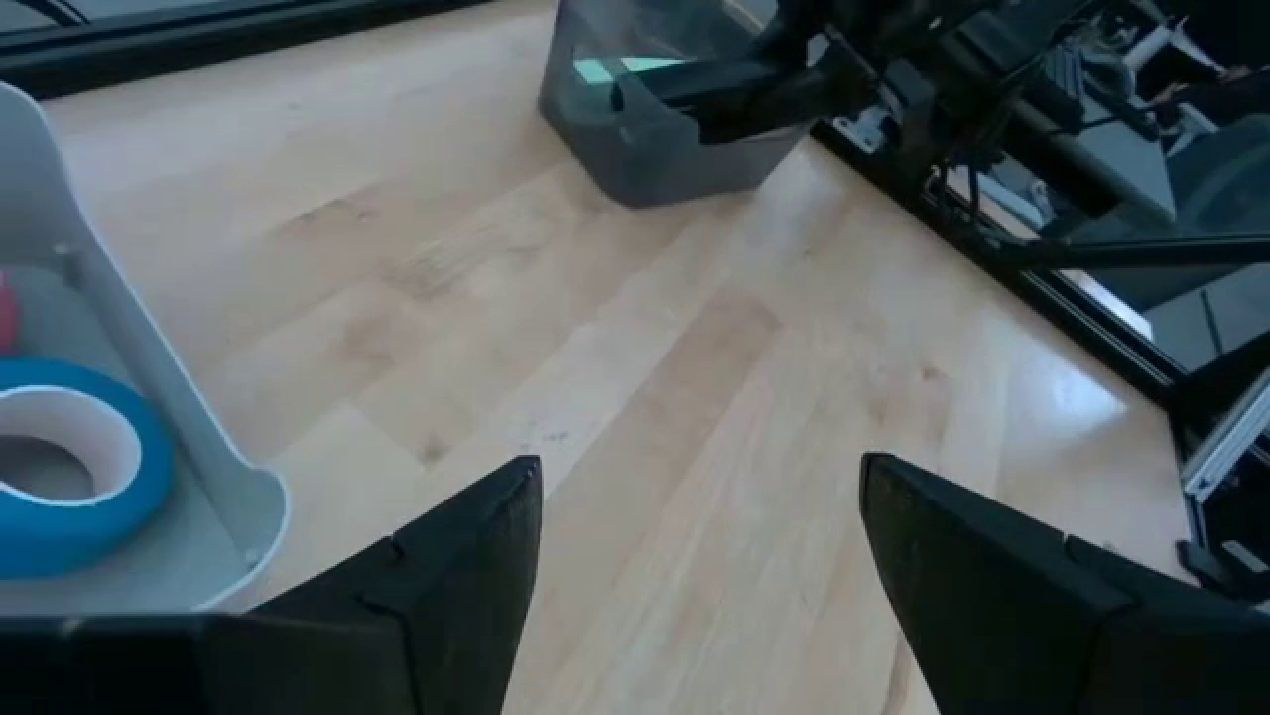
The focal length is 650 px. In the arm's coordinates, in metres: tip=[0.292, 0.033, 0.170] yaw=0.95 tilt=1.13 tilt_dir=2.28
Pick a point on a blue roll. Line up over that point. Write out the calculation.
Blue roll: at (68, 408)
Where the gripper would land: (450, 708)
Offset right in the image ≈ -0.143 m
Offset up in the image ≈ 0.065 m
Image right, in the arm's axes = (cos(yaw), sin(yaw)) = (cos(0.95), sin(0.95)) = (0.582, 0.813)
Image up, in the arm's axes = (-sin(yaw), cos(yaw)) = (-0.813, 0.582)
Move = offset right * image right + offset up * image up = -0.143 * (0.582, 0.813) + 0.065 * (-0.813, 0.582) = (-0.136, -0.078) m
Goal = tip + move = (0.292, 0.033) + (-0.136, -0.078) = (0.156, -0.045) m
Length of the move = sqrt((-0.136)^2 + (-0.078)^2) = 0.157 m
Lined up already (within 0.02 m)? 0.157 >= 0.02, so no
